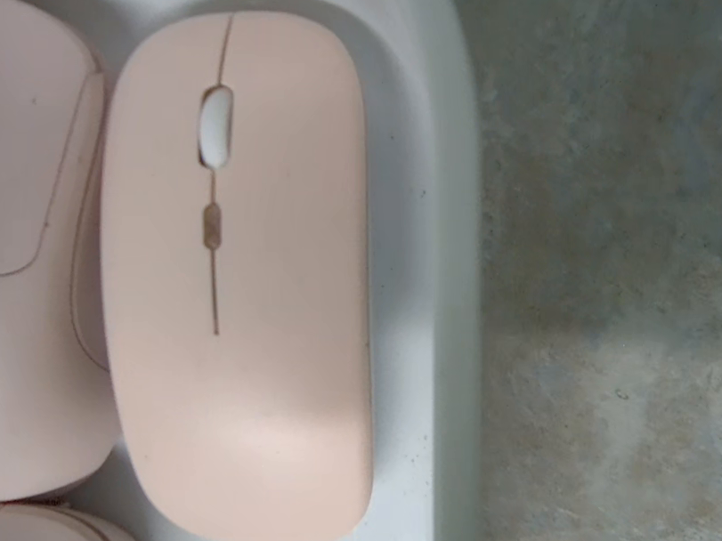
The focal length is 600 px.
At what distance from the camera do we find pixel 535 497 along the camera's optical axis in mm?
141

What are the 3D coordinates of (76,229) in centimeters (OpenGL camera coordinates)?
(-5.5, 0.7, -12.8)

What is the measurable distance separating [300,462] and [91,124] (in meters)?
0.075

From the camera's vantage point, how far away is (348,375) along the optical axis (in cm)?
11.5

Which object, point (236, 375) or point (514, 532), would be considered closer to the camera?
point (236, 375)

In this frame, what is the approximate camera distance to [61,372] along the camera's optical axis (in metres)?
0.132

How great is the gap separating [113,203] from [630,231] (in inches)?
4.29

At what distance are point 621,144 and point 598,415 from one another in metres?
0.059

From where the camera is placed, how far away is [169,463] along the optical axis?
12.8 cm

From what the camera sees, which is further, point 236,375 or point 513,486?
point 513,486

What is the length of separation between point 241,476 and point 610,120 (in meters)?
0.107

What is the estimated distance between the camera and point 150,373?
0.123m

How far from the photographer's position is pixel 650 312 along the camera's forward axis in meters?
0.131

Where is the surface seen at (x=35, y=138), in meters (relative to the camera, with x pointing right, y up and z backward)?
(-0.062, 0.024, -0.127)

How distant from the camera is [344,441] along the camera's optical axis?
117 mm

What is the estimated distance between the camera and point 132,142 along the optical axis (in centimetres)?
12.4

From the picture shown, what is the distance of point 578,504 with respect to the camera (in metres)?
0.138

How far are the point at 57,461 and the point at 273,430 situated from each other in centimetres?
5.5

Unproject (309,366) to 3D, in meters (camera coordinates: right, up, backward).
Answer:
(-0.009, -0.017, -0.116)
